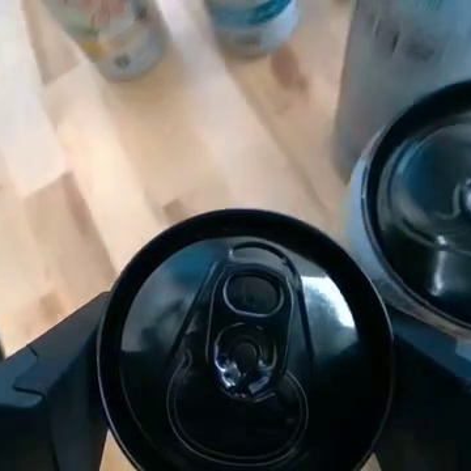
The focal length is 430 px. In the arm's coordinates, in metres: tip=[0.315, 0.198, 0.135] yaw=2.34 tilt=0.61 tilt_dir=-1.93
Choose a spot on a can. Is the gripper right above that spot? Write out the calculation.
Can: at (242, 332)
Where the gripper would land: (231, 307)
Gap right in the image ≈ 0.008 m
Gap up in the image ≈ -0.005 m
Image right, in the arm's axes = (cos(yaw), sin(yaw)) = (cos(2.34), sin(2.34)) = (-0.696, 0.718)
Image up, in the arm's axes = (-sin(yaw), cos(yaw)) = (-0.718, -0.696)
Move = gap right * image right + gap up * image up = 0.008 * (-0.696, 0.718) + (-0.005) * (-0.718, -0.696) = (-0.002, 0.009) m
Goal = tip + move = (0.315, 0.198) + (-0.002, 0.009) = (0.313, 0.207) m
Distance to move = sqrt((-0.002)^2 + 0.009^2) = 0.009 m
Lined up (within 0.02 m)? 0.009 < 0.02, so yes
